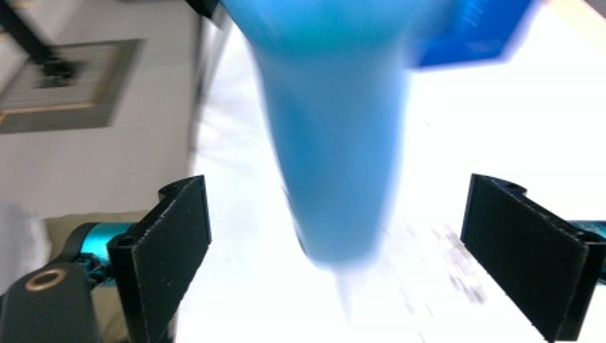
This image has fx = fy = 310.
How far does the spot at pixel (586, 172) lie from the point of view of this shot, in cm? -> About 30.0 centimeters.
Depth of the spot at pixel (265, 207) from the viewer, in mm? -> About 297 millimeters.
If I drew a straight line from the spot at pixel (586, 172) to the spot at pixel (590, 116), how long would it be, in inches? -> About 3.3 inches.
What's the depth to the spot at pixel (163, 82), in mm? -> About 1370 millimeters.
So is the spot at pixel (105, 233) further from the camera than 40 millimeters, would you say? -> Yes.
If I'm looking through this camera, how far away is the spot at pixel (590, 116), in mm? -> About 340 millimeters.
